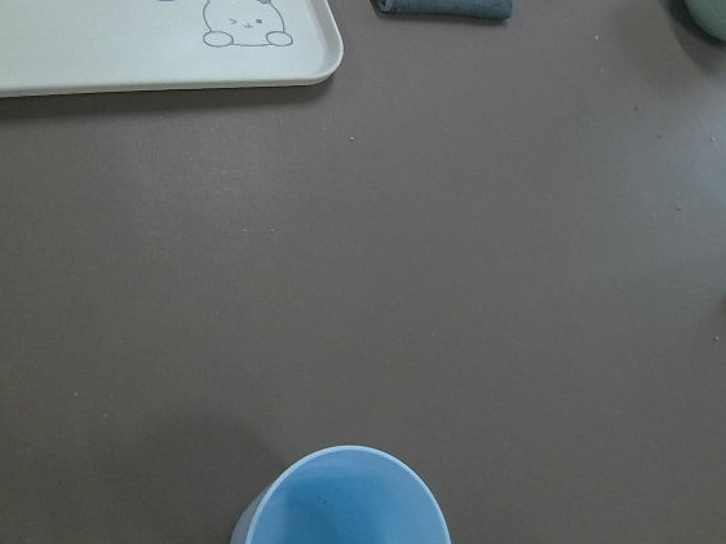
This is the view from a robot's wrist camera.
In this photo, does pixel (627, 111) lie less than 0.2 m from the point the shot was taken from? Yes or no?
No

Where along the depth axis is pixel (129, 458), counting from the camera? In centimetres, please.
26.4 cm

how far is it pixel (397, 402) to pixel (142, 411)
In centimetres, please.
13.0 cm

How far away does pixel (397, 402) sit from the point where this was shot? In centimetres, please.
32.4 cm

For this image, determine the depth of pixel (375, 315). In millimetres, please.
340 mm

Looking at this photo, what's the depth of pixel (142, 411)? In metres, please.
0.274 m

